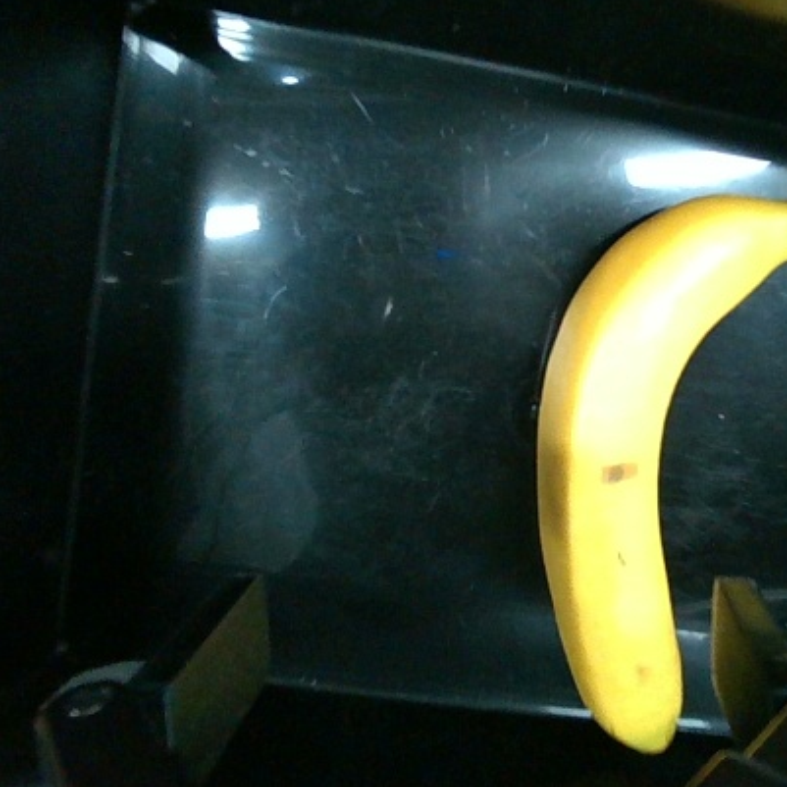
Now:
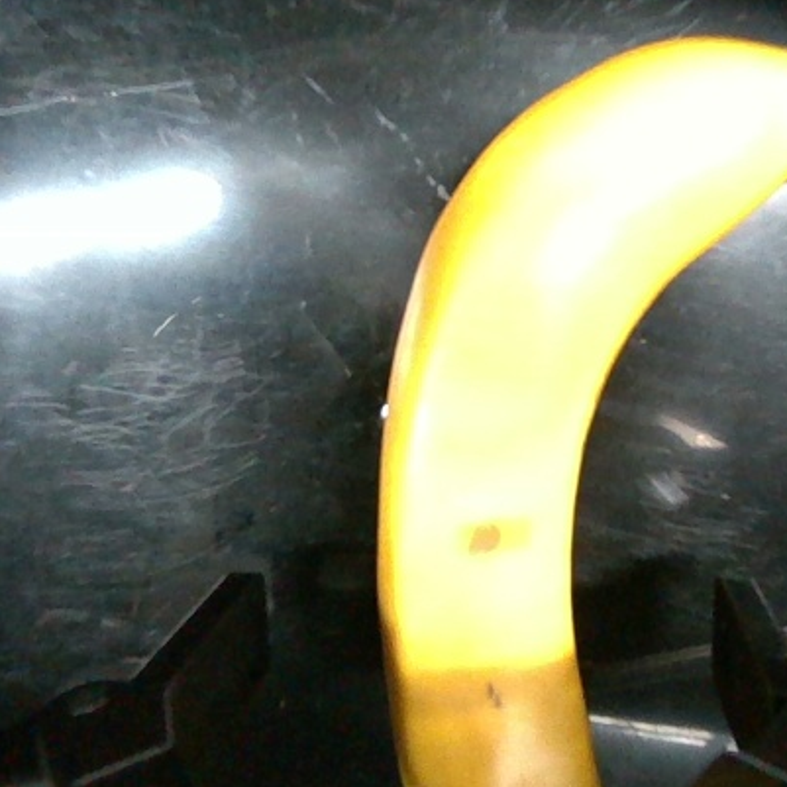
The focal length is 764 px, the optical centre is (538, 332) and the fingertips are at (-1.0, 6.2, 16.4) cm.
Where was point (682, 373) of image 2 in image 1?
[709, 379]
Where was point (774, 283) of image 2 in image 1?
[763, 323]
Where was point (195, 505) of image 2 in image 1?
[419, 467]
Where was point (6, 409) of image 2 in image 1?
[305, 413]
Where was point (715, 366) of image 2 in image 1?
[729, 373]
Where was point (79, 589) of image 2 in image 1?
[349, 522]
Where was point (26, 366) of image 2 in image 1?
[318, 388]
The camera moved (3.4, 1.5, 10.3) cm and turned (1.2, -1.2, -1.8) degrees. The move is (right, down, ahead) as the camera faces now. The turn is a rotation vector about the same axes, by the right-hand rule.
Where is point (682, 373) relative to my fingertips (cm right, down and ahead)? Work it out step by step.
Match in image 1: (709, 379)
Lens distortion: small
Without the rotation = (709, 379) rotated by (-1.2, 1.2, 1.8) degrees = (724, 401)
Disparity in x = 724 - 682 = 42 px
Pixels from centre = 724 - 538 = 186 px
Depth = (focal length * move right - pixels from centre * move ahead) / disparity = (764 * 3.4 - 186 * 10.3) / 42 = (2597.6 - 1915.8) / 42 = 681.8 / 42 = 16.2 cm
Right of the camera = (x - centre x) * depth / focal length = (682 - 538) * 16.2 / 764 = 3.1 cm
Down from the camera = (y - centre y) * depth / focal length = (373 - 332) * 16.2 / 764 = 0.9 cm
Offset = (right, down, depth) - fingertips = (3.1, 0.9, 16.2) - (-1.0, 6.2, 16.4) = (4.1, -5.3, -0.2) cm
Between the fingers? no
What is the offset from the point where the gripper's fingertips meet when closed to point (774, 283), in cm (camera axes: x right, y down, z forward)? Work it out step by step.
Match in image 1: (763, 323)
Lens distortion: small
Without the rotation = (763, 323) rotated by (-1.2, 1.2, 1.8) degrees = (780, 346)
Disparity in y = 346 - 283 = 63 px
Pixels from centre = 346 - 332 = 14 px
Depth = (focal length * move down - pixels from centre * move ahead) / disparity = (764 * 1.5 - 14 * 10.3) / 63 = (1146 - 144.2) / 63 = 1001.8 / 63 = 15.9 cm
Right of the camera = (x - centre x) * depth / focal length = (774 - 538) * 15.9 / 764 = 4.9 cm
Down from the camera = (y - centre y) * depth / focal length = (283 - 332) * 15.9 / 764 = -1.0 cm
Offset = (right, down, depth) - fingertips = (4.9, -1.0, 15.9) - (-1.0, 6.2, 16.4) = (5.9, -7.2, -0.5) cm
Between the fingers? no
